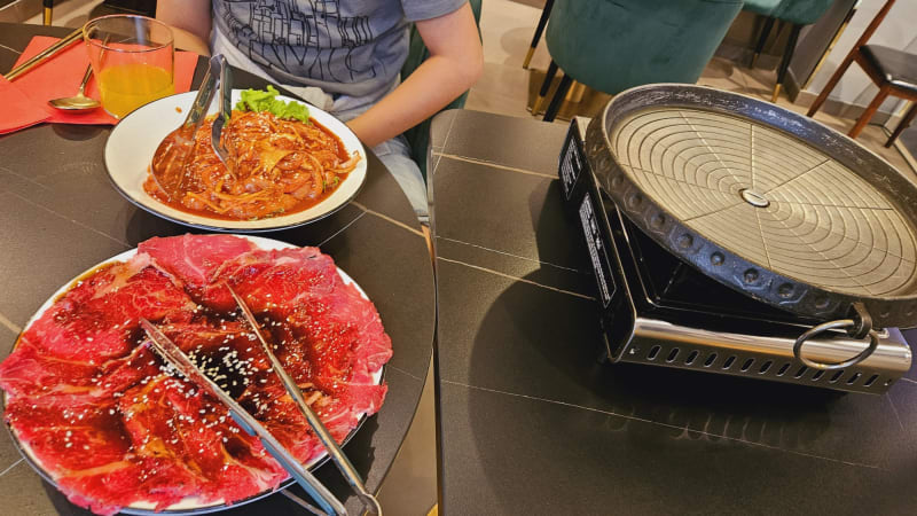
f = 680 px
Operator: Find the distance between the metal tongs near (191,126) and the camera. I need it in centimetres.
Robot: 70.0 centimetres
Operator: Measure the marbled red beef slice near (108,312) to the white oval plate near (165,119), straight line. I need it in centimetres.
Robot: 26.8 centimetres
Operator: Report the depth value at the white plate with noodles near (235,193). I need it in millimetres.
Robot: 673 millimetres
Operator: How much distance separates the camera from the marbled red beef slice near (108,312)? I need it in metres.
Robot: 0.530 metres
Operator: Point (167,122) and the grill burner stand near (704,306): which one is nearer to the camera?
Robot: The grill burner stand near (704,306)
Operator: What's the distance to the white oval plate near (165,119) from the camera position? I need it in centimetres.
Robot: 71.8 centimetres
